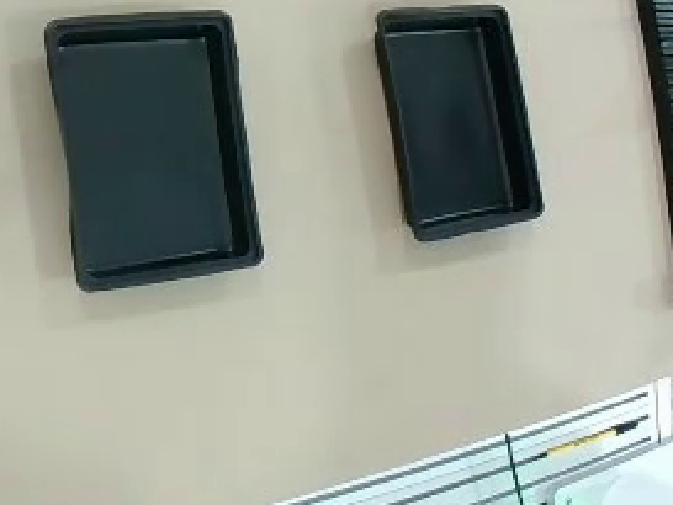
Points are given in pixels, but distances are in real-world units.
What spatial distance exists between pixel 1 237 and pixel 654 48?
2.205ft

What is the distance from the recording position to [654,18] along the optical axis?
0.872 metres

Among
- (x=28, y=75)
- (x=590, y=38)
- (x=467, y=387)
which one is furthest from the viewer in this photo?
(x=590, y=38)

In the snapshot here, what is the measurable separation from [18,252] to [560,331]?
0.497 meters

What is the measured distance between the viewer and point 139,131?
62.8cm

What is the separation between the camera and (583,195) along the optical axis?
2.749ft

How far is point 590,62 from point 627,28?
0.242ft

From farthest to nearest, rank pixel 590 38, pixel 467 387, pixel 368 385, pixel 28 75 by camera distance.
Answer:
pixel 590 38, pixel 467 387, pixel 368 385, pixel 28 75

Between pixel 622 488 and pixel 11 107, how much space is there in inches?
31.96

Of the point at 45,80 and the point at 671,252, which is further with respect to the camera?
the point at 671,252

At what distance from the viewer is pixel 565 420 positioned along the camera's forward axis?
0.999m

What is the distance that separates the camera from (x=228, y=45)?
635mm

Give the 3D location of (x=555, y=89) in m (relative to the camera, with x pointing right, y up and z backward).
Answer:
(0.211, 0.154, -0.823)

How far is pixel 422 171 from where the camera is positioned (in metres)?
0.748

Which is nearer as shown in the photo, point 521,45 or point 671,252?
point 521,45

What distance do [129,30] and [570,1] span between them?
454mm

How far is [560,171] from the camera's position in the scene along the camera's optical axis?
32.43 inches

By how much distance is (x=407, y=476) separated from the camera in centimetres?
89.6

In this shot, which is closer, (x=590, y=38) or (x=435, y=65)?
(x=435, y=65)

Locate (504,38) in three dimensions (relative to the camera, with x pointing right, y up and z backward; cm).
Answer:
(15.1, 18.9, -76.4)

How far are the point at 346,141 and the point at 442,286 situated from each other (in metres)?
0.151

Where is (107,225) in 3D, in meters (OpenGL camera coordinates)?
(-0.162, 0.020, -0.616)

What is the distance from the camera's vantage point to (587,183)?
33.08 inches
